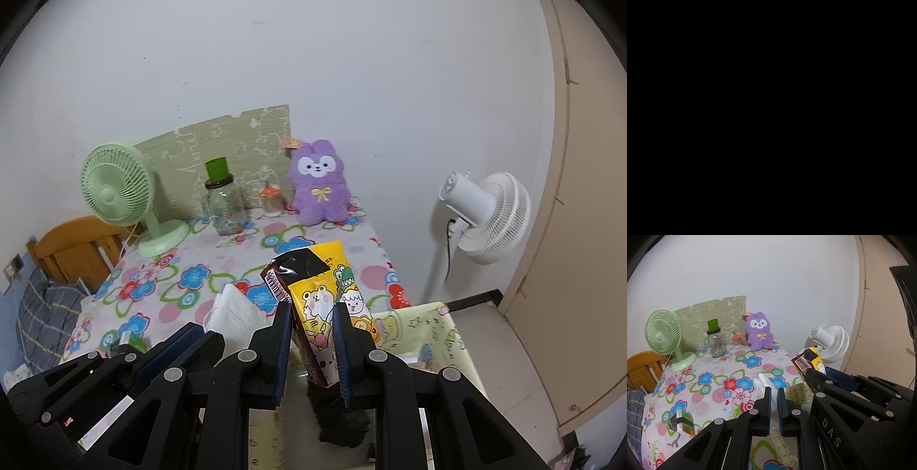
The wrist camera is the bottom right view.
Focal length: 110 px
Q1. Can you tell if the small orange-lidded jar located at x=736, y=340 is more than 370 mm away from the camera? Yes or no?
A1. Yes.

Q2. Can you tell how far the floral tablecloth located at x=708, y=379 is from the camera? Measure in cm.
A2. 38.2 cm.

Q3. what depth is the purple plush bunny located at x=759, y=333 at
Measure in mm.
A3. 549 mm.

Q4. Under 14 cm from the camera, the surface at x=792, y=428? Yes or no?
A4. Yes.

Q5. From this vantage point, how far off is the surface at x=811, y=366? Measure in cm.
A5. 13.3 cm.

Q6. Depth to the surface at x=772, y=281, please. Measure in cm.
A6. 52.8 cm.

